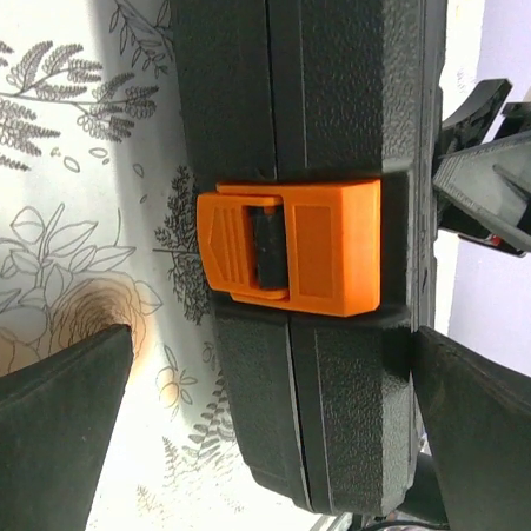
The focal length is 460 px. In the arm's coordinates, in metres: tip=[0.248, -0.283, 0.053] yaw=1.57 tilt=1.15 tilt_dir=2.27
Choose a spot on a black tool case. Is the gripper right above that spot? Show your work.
Black tool case: pixel (309, 86)
Going straight down, the gripper lands at: (267, 335)
Offset right in the image ≈ -0.008 m (as if seen from straight overhead; perspective puts the point's pixel right of the landing spot)
Offset up in the image ≈ 0.073 m
Image right, in the arm's axes = (cos(yaw), sin(yaw)) = (cos(1.57), sin(1.57)) = (0.001, 1.000)
Image up, in the arm's axes = (-sin(yaw), cos(yaw)) = (-1.000, 0.001)
Move = offset right * image right + offset up * image up = -0.008 * (0.001, 1.000) + 0.073 * (-1.000, 0.001) = (-0.073, -0.008) m
New position = tip + move = (0.248, -0.283) + (-0.073, -0.008) = (0.175, -0.291) m
Length of the move = sqrt((-0.073)^2 + (-0.008)^2) = 0.073 m
Lined up (within 0.02 m)? 0.073 >= 0.02, so no
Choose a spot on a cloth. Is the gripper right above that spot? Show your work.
Cloth: pixel (47, 224)
Going straight down, the gripper lands at: (267, 335)
Offset right in the image ≈ -0.042 m
Offset up in the image ≈ 0.038 m
Image right, in the arm's axes = (cos(yaw), sin(yaw)) = (cos(1.57), sin(1.57)) = (0.001, 1.000)
Image up, in the arm's axes = (-sin(yaw), cos(yaw)) = (-1.000, 0.001)
Move = offset right * image right + offset up * image up = -0.042 * (0.001, 1.000) + 0.038 * (-1.000, 0.001) = (-0.038, -0.042) m
New position = tip + move = (0.248, -0.283) + (-0.038, -0.042) = (0.210, -0.325) m
Length of the move = sqrt((-0.038)^2 + (-0.042)^2) = 0.057 m
Lined up (within 0.02 m)? 0.057 >= 0.02, so no
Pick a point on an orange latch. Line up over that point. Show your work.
Orange latch: pixel (332, 219)
Going straight down, the gripper lands at: (267, 335)
Offset right in the image ≈ -0.009 m (as if seen from straight overhead; perspective puts the point's pixel right of the landing spot)
Offset up in the image ≈ 0.040 m
Image right, in the arm's axes = (cos(yaw), sin(yaw)) = (cos(1.57), sin(1.57)) = (0.001, 1.000)
Image up, in the arm's axes = (-sin(yaw), cos(yaw)) = (-1.000, 0.001)
Move = offset right * image right + offset up * image up = -0.009 * (0.001, 1.000) + 0.040 * (-1.000, 0.001) = (-0.040, -0.009) m
New position = tip + move = (0.248, -0.283) + (-0.040, -0.009) = (0.208, -0.292) m
Length of the move = sqrt((-0.040)^2 + (-0.009)^2) = 0.041 m
Lined up before the move (within 0.02 m)? 0.041 >= 0.02, so no
